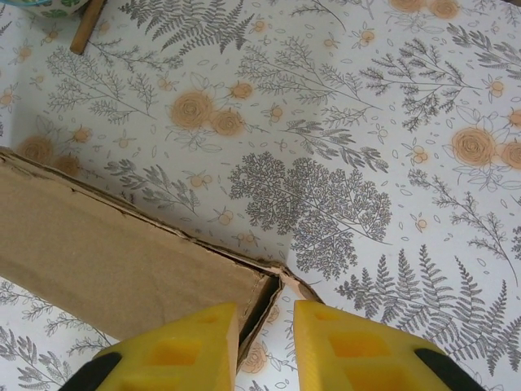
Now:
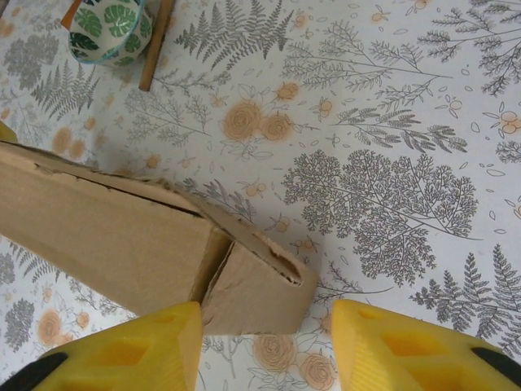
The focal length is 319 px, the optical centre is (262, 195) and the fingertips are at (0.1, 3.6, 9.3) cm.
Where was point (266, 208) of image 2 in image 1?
[210, 200]
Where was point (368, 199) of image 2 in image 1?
[307, 203]
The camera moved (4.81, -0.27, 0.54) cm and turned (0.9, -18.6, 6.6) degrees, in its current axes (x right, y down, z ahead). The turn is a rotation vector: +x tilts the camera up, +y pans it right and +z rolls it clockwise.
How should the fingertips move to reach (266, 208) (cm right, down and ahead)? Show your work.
Same point in image 1: (210, 200)
Lens distortion: small
With the camera's turn undone = (210, 200) rotated by (-0.9, 18.6, -6.6) degrees = (315, 205)
Disparity in x = 315 − 266 = 49 px
Pixels from centre = 315 − 262 = 53 px
Depth = (focal length × move right − pixels from centre × move ahead) / disparity = (319 × 4.81 − 53 × 0.54) / 49 = (1534.39 − 28.62) / 49 = 1505.77 / 49 = 30.7 cm
Right of the camera = (x − centre x) × depth / focal length = (266 − 262) × 30.7 / 319 = 0.4 cm
Down from the camera = (y − centre y) × depth / focal length = (208 − 195) × 30.7 / 319 = 1.3 cm
From the fingertips = (right, down, depth) − fingertips = (0.4, 1.3, 30.7) − (0.1, 3.6, 9.3) = (0.3, -2.3, 21.4) cm
If I closed now, would that point be between the fingertips? no
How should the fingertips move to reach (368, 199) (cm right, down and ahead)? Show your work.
Same point in image 1: (307, 203)
Lens distortion: small
With the camera's turn undone = (307, 203) rotated by (-0.9, 18.6, -6.6) degrees = (423, 197)
Disparity in x = 423 − 368 = 55 px
Pixels from centre = 423 − 262 = 161 px
Depth = (focal length × move right − pixels from centre × move ahead) / disparity = (319 × 4.81 − 161 × 0.54) / 55 = (1534.39 − 86.94) / 55 = 1447.45 / 55 = 26.3 cm
Right of the camera = (x − centre x) × depth / focal length = (368 − 262) × 26.3 / 319 = 8.7 cm
Down from the camera = (y − centre y) × depth / focal length = (199 − 195) × 26.3 / 319 = 0.3 cm
From the fingertips = (right, down, depth) − fingertips = (8.7, 0.3, 26.3) − (0.1, 3.6, 9.3) = (8.6, -3.3, 17.0) cm
If I closed now, would that point be between the fingertips? no
